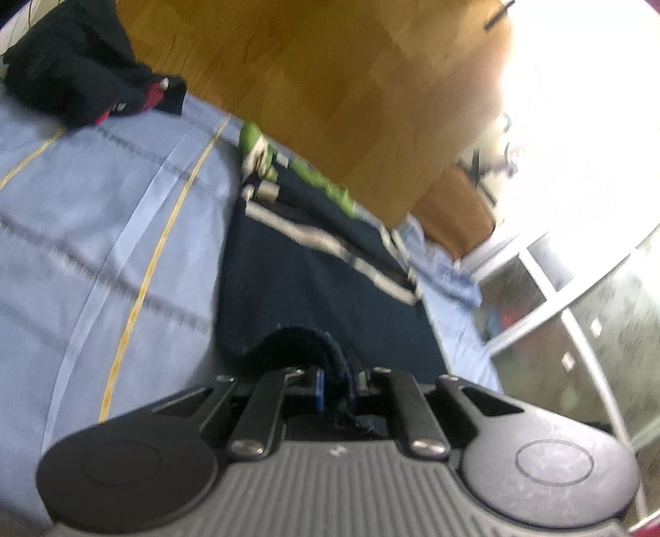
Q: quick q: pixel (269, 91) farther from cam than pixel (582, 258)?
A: Nope.
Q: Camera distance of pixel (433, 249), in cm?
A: 81.0 centimetres.
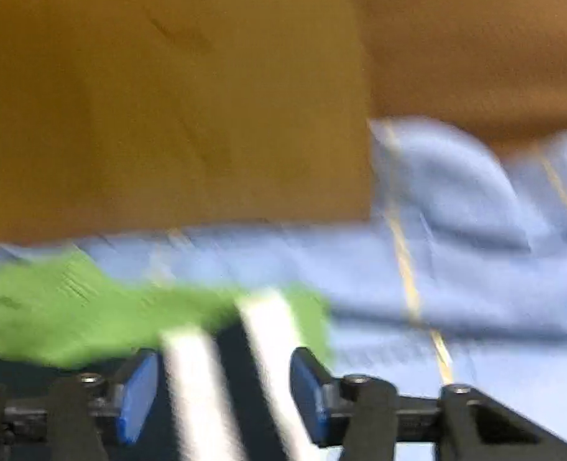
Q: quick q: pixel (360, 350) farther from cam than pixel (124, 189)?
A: Nope.
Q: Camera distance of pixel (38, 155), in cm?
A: 27.5 centimetres.
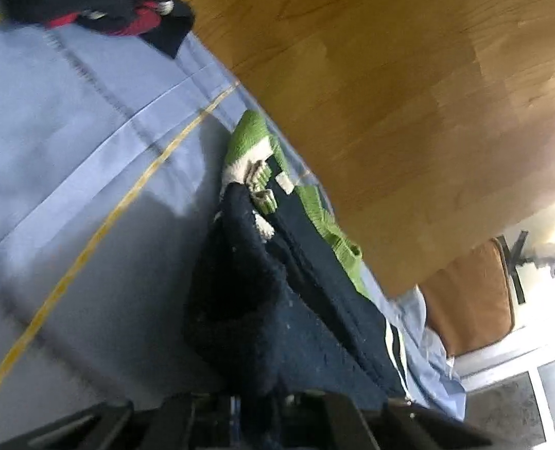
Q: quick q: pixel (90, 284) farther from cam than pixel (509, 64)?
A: Nope.
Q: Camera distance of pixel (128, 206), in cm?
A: 21.0 centimetres.
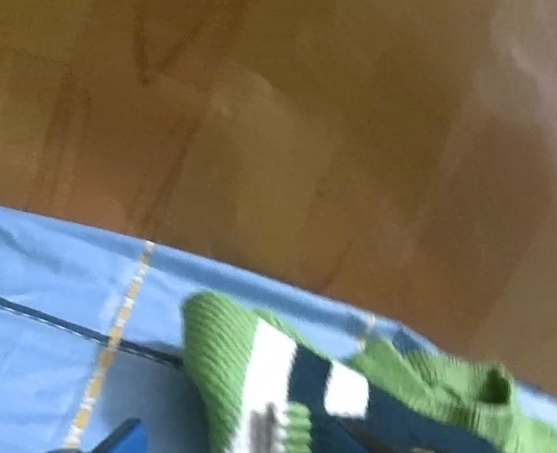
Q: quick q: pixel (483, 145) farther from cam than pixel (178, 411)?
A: Yep.
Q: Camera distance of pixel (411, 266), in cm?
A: 35.1 centimetres.
